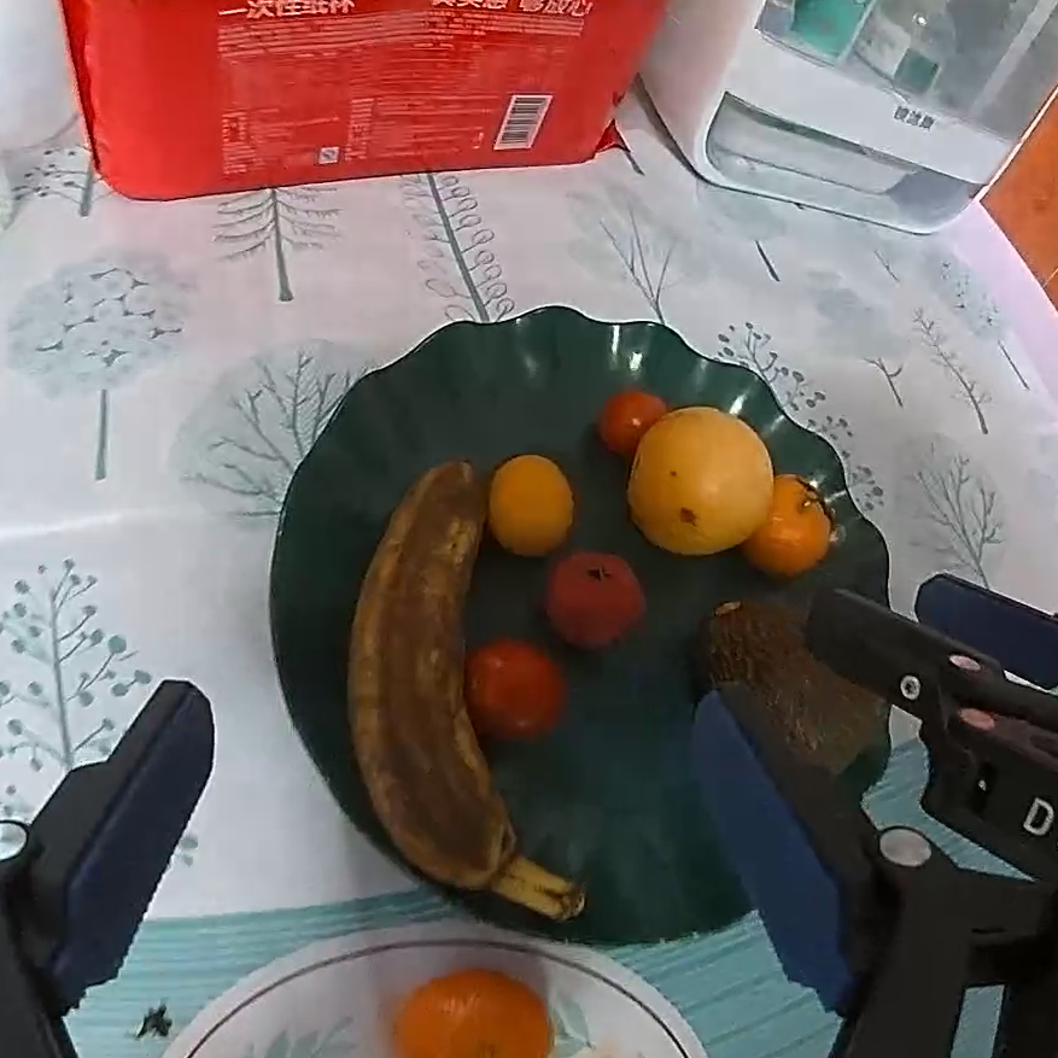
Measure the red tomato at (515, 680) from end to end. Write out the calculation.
Actual span ≈ 3.0 cm
Edge pixels: (515, 639), (515, 738)
Apparent span = 738 - 639 = 99 px
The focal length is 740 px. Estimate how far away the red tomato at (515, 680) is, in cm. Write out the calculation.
Depth = focal length * actual span / apparent span = 740 * 3.0 / 99 = 22.4 cm
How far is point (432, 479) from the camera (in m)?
0.251
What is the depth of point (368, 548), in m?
0.243
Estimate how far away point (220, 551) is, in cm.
25.7
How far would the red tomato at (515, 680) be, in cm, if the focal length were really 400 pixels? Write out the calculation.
Depth = focal length * actual span / apparent span = 400 * 3.0 / 99 = 12.1 cm
